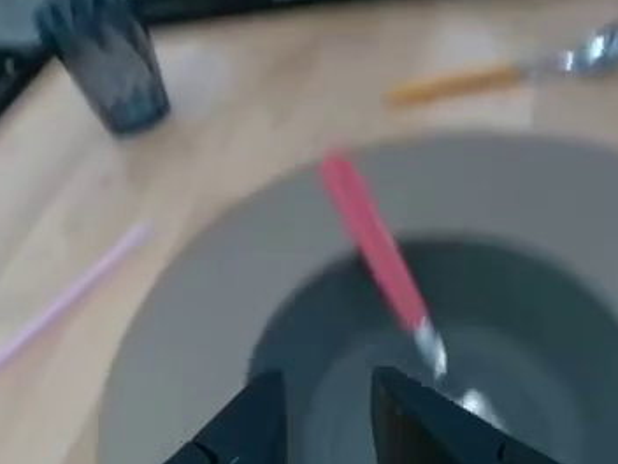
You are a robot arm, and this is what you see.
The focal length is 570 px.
remaining gripper advance to the handle located at 503,76 - 367 millimeters
Image up/down needed from the gripper axis for the handle located at 503,76 - up
the handle located at 503,76 side relative to gripper (left/right) - right
